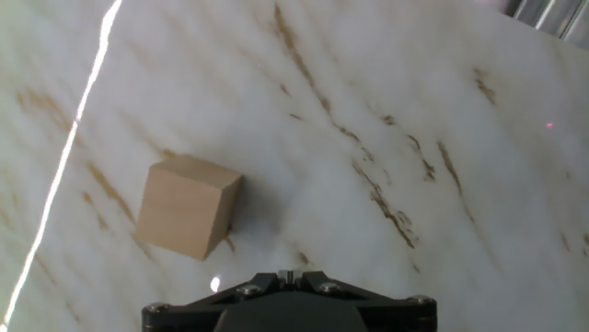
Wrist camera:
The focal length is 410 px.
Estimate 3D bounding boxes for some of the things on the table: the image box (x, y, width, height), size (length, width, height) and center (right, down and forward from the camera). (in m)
- brown cardboard box: [135, 156, 107, 104], [0.061, 0.059, 0.057], [-0.078, 0.028, 0.328] m

